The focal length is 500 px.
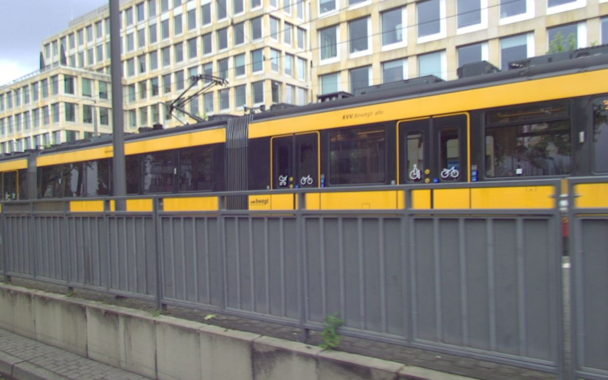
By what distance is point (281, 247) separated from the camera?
3235 millimetres

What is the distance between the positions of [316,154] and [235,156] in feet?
8.15

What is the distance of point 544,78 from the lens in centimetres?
969

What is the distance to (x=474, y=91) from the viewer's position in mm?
10356

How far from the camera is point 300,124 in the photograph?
41.7 ft

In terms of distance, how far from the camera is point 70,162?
1889 centimetres

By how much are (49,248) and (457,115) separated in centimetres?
824

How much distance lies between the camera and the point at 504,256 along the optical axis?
2503 millimetres

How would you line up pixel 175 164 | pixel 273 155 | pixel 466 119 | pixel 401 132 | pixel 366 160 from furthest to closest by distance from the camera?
pixel 175 164 → pixel 366 160 → pixel 273 155 → pixel 401 132 → pixel 466 119

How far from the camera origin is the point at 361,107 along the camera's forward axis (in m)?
11.8

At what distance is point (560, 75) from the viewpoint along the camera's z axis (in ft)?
31.3

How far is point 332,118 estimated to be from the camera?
40.0 feet

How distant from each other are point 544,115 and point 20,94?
77.4m

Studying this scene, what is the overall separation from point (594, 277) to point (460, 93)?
28.6 ft

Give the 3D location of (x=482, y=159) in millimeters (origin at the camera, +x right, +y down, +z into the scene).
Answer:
(3420, -568, 10230)

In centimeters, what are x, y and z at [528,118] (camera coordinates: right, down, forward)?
(501, -155, 1201)

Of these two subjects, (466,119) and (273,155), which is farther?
(273,155)

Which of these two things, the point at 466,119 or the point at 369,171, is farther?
the point at 369,171

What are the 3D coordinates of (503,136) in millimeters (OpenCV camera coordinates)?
(4513, -1183, 12127)

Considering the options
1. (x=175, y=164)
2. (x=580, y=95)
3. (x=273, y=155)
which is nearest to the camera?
(x=580, y=95)

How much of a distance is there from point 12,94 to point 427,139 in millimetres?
77294

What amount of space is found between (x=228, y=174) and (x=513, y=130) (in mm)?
7350

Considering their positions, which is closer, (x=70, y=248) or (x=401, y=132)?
(x=70, y=248)
